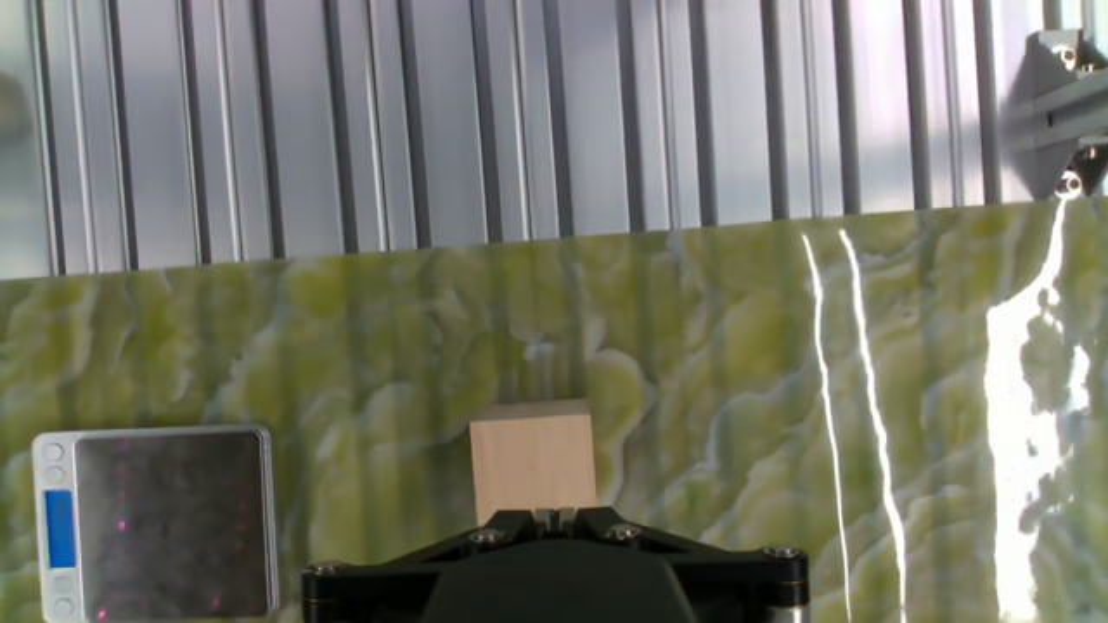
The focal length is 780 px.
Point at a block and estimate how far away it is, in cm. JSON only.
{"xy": [532, 459], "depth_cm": 38.0}
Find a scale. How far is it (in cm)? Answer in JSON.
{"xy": [160, 523], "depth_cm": 41.9}
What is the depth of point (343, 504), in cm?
43.6
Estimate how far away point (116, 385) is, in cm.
43.1
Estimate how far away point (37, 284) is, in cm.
42.7
